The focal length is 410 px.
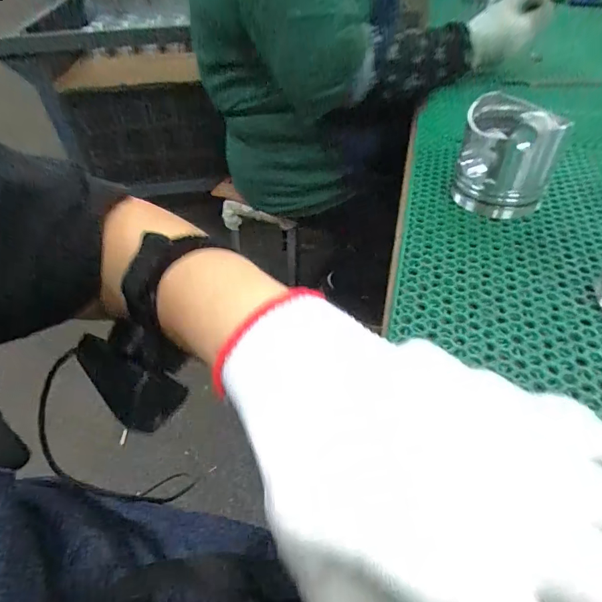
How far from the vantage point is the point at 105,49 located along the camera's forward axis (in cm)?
135.0

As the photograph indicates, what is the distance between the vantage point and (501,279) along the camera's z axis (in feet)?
1.19

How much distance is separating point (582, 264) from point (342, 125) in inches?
20.00

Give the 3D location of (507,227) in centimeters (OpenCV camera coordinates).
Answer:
(20.9, -7.5, 41.2)

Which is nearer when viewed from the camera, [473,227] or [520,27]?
[473,227]

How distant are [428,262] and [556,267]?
4.38 inches

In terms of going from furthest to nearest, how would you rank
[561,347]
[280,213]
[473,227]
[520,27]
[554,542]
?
[280,213]
[520,27]
[473,227]
[561,347]
[554,542]

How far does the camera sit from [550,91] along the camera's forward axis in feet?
2.08

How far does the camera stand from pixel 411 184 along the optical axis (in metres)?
0.48

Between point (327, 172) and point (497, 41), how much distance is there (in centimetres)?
36.6

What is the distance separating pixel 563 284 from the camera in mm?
350

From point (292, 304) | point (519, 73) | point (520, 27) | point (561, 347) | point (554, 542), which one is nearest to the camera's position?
point (554, 542)

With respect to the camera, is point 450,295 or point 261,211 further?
point 261,211

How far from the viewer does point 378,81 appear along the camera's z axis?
2.174 feet

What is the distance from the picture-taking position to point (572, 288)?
0.35 meters

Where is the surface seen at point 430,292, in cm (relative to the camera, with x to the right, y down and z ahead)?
(11.2, -0.7, 35.2)

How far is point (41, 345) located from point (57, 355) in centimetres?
1.3

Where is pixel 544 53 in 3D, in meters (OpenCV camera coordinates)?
(0.432, -0.440, 0.724)

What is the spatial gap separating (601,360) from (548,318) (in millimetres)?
47

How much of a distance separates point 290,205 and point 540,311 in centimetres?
71.0

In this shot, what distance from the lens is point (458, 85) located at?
67.1 centimetres

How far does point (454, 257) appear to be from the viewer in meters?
0.38

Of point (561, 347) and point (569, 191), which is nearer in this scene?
point (561, 347)
